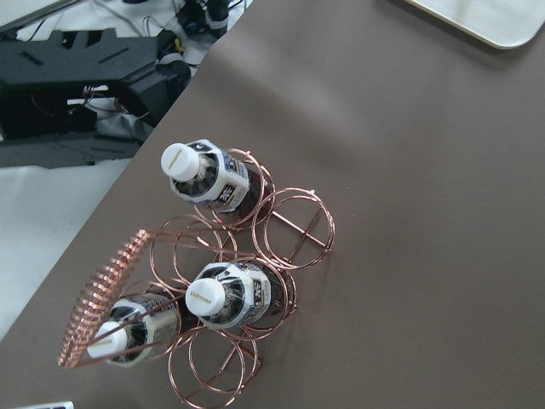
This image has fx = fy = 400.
Estimate the distance between the camera and pixel (22, 385). Use cm.
59.4 cm or so.
Who's farther from the camera here, pixel (87, 319) or pixel (231, 371)?
Probably pixel (231, 371).
How far apart are pixel (87, 319) and pixel (22, 385) in real space, point to point (cm)?
approx 49.0 cm
How far do you reckon pixel (11, 177) is from pixel (231, 371) (cm)?
The distance is about 57.3 cm.
Report the depth value at pixel (11, 177). Use cm.
Its depth is about 75.9 cm.
